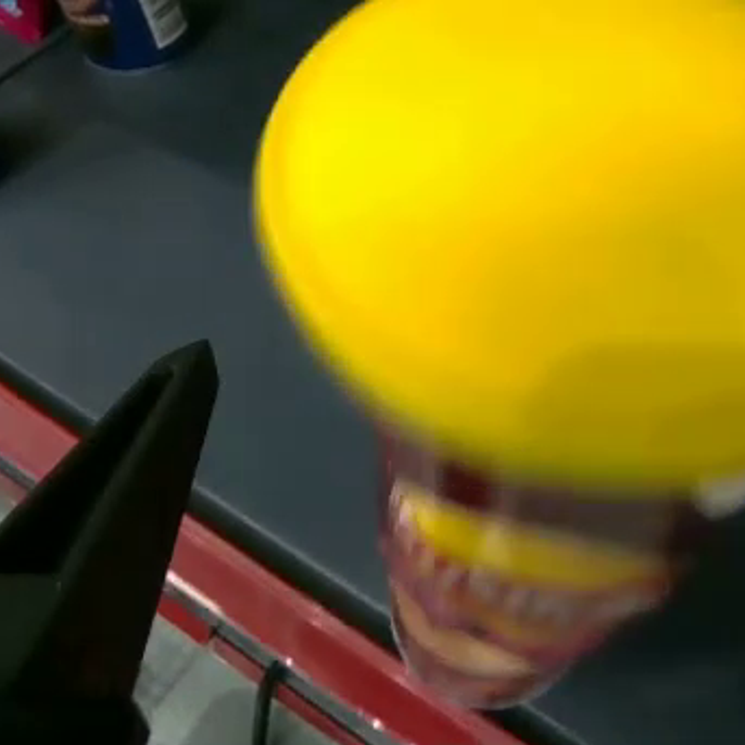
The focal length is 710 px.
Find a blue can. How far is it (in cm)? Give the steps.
Location: (133, 31)
Endpoints: (77, 35), (187, 35)
Apparent span = 187 - 77 = 110 px
Actual span ≈ 5.8 cm
Depth = focal length × actual span / apparent span = 710 × 5.8 / 110 = 37.4 cm
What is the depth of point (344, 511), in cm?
27.0
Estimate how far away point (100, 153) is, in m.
0.378
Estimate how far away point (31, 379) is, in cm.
30.2
